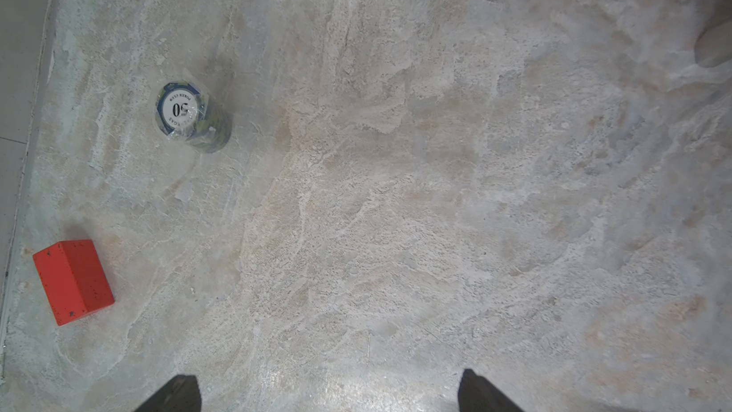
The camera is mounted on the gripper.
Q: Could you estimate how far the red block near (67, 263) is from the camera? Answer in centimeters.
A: From where the picture was taken, the red block near (67, 263) is about 23.3 cm away.
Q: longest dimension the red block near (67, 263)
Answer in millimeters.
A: Lengthwise, the red block near (67, 263) comes in at around 57 mm.
